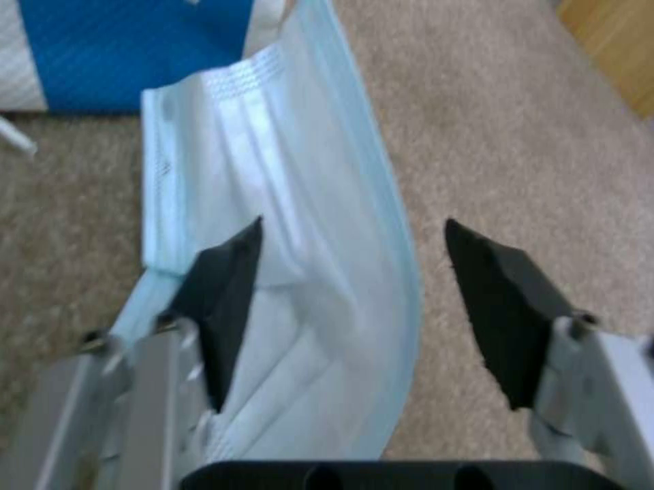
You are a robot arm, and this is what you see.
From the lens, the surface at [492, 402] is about 20.0 cm away.
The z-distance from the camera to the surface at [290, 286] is 15.4 cm.
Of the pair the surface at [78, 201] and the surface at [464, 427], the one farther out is the surface at [464, 427].
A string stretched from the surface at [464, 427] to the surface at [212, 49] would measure 19.8 cm.
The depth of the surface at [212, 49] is 15.4 cm.
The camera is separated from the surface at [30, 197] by 13.6 cm.
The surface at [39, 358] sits 11.8 cm from the camera.
